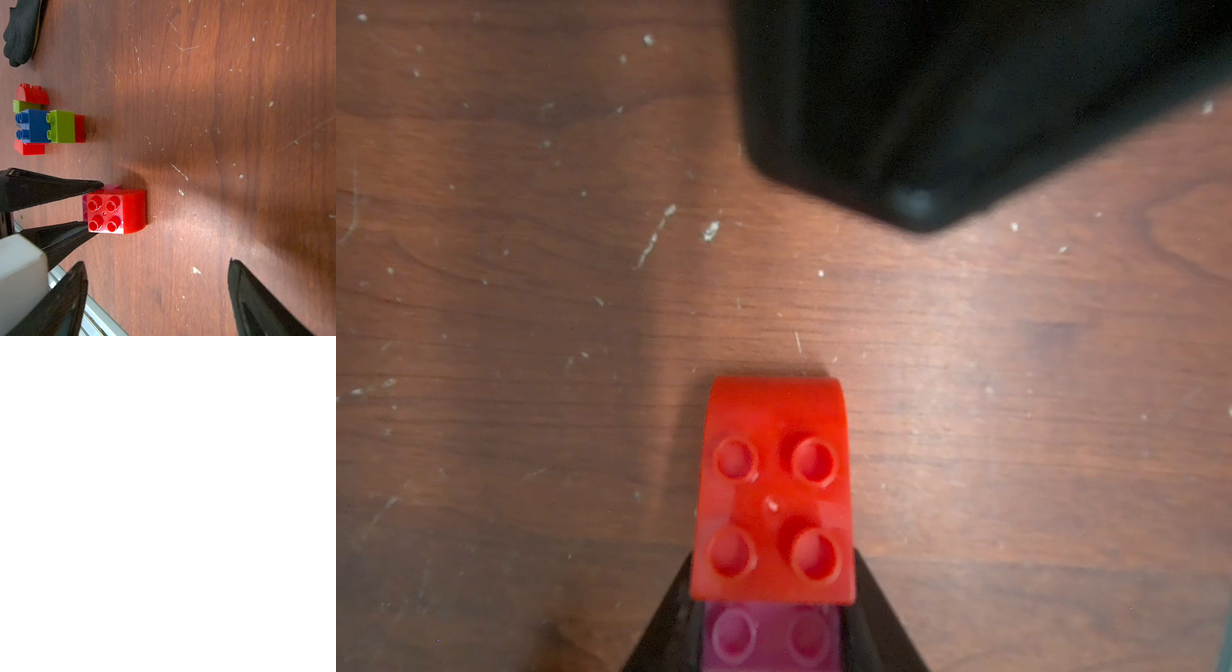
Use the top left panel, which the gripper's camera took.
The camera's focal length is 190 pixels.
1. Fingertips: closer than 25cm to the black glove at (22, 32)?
no
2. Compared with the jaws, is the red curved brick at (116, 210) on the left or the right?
left
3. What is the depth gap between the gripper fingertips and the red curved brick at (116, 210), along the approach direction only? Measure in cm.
6.0cm
